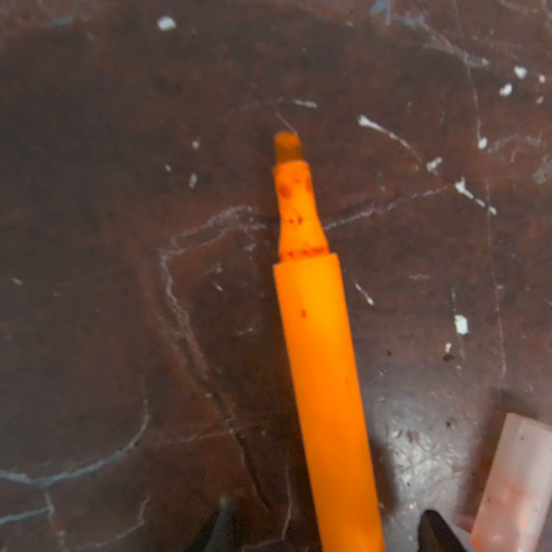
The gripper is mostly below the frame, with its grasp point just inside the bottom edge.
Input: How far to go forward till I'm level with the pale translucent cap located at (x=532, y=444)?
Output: 0.013 meters.
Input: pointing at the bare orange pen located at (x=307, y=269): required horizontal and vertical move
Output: Left by 0.003 meters, then up by 0.058 meters.
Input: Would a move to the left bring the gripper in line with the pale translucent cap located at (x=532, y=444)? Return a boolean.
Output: False
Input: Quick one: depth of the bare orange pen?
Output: 0.083 meters.
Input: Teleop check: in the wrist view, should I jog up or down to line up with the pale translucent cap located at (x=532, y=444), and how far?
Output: Up by 0.014 meters.
